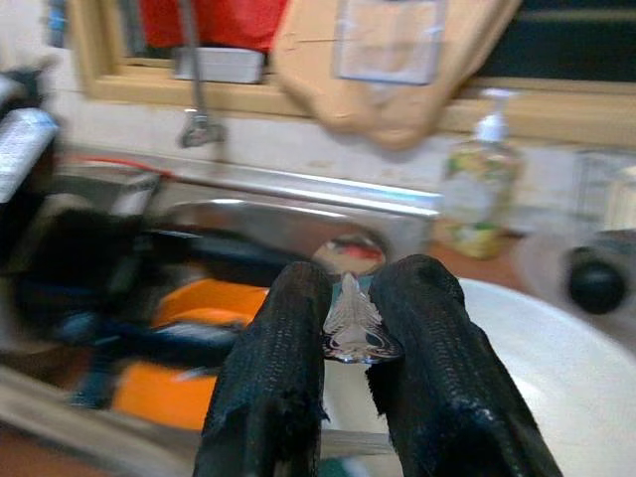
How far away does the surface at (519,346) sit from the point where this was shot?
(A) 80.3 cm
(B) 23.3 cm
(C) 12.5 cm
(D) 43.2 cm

(B)

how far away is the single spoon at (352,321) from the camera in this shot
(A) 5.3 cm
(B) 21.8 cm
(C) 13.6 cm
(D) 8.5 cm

(D)

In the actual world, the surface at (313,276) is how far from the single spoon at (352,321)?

1.3 cm.

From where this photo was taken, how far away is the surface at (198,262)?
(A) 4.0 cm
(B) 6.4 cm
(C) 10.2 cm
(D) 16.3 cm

(D)

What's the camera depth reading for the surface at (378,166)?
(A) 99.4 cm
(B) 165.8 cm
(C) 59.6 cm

(C)

